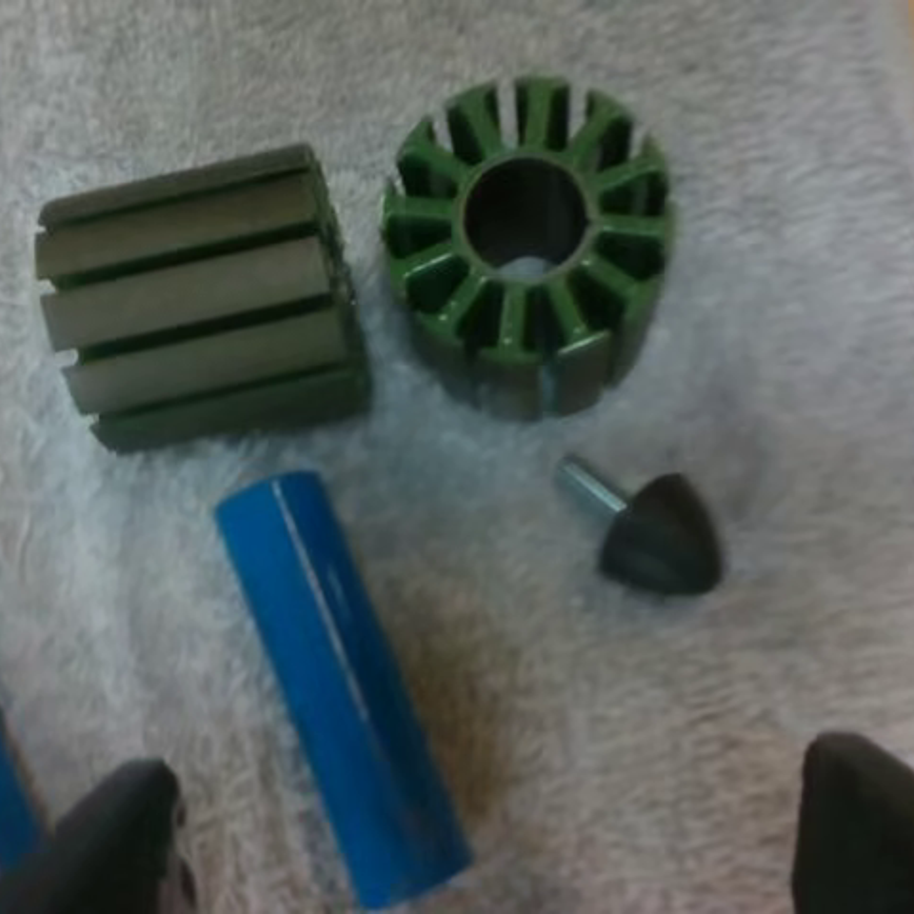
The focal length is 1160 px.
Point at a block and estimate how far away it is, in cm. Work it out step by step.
Pixel: (200, 296)
Opposite edges: (170, 174), (226, 433)
Span in the image = sqrt((226 - 170)**2 + (433 - 174)**2) = 265 px
True span ~ 3.9 cm
Depth = focal length * true span / span in the image = 1160 * 3.9 / 265 = 17.1 cm
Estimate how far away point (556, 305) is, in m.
0.155
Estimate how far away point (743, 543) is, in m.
0.184
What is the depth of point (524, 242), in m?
0.165
